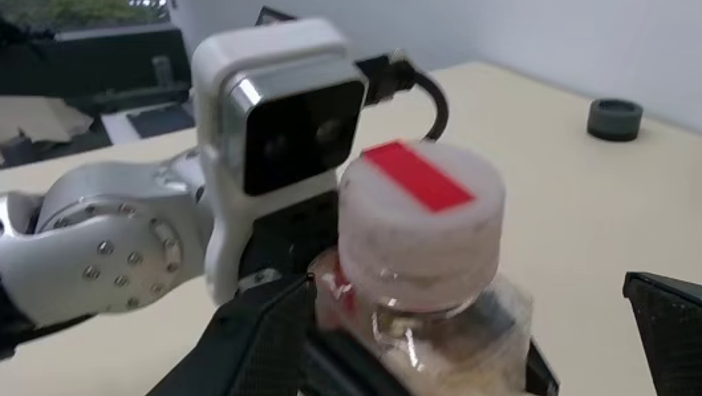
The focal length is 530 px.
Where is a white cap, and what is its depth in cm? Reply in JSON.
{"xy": [417, 253], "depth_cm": 10.8}
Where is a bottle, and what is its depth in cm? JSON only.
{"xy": [412, 285], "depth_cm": 11.3}
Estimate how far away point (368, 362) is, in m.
0.13
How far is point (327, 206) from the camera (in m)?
0.20
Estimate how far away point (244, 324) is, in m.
0.07
